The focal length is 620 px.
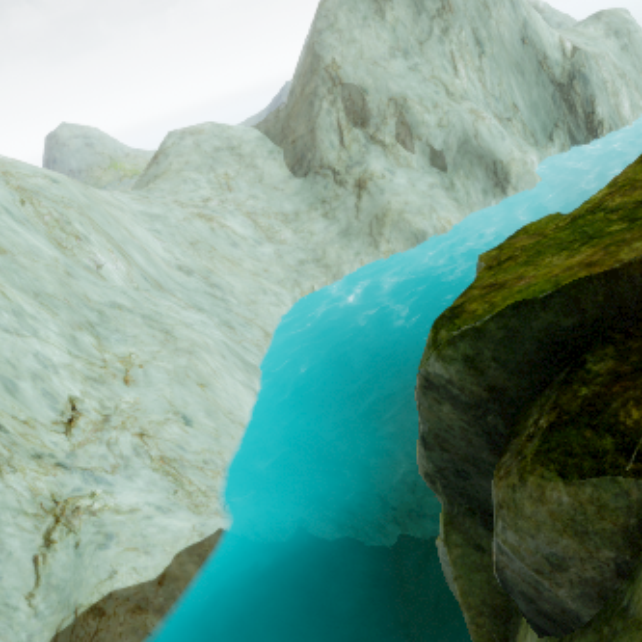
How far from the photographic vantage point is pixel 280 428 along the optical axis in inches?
809

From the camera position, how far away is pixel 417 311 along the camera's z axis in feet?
94.2

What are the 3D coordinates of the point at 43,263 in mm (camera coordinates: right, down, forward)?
(-7608, -1530, 19528)

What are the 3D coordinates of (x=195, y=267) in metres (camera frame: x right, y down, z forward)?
(-4.75, -2.06, 26.51)

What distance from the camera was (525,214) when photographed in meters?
31.0

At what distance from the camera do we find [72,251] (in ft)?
69.3

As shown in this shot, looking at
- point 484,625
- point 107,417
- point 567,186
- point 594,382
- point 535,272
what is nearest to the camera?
point 594,382

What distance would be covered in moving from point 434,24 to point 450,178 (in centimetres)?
955

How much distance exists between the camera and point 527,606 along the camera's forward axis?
513cm

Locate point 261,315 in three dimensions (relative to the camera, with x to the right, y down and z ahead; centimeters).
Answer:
(-222, -15, 2651)

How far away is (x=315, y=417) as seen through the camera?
22.4 metres

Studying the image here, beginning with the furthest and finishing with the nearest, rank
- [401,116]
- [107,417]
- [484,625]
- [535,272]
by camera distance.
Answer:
1. [401,116]
2. [107,417]
3. [484,625]
4. [535,272]

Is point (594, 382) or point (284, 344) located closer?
point (594, 382)

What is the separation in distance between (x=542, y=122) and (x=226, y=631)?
33194mm

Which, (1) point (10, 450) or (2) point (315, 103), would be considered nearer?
(1) point (10, 450)

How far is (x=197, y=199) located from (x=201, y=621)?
72.5 ft

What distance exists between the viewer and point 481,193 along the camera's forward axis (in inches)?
1239

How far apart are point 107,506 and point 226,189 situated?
21.3 m

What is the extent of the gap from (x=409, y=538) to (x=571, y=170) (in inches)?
1030

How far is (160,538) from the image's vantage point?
14.5 meters

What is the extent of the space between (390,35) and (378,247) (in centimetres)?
1319

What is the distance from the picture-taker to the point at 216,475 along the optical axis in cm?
1739

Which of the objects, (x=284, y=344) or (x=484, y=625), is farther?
(x=284, y=344)
